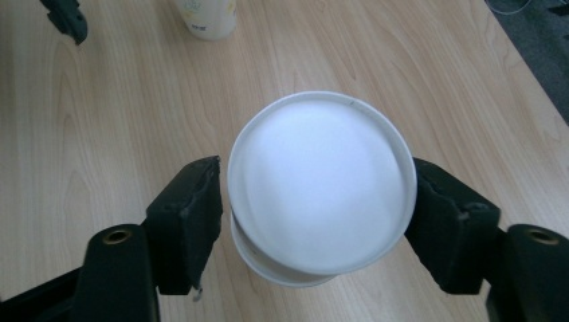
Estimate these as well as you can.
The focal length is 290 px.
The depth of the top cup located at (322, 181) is 0.09 m.
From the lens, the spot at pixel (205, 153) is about 0.27 m away.
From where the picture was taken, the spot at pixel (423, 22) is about 0.33 m away.
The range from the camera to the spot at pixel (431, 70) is 0.31 m.
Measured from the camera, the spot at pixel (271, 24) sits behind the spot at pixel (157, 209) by 0.25 m.
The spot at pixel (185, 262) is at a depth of 0.07 m.
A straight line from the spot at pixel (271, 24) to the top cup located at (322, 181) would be 0.28 m long.
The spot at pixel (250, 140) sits 0.09 m from the camera.
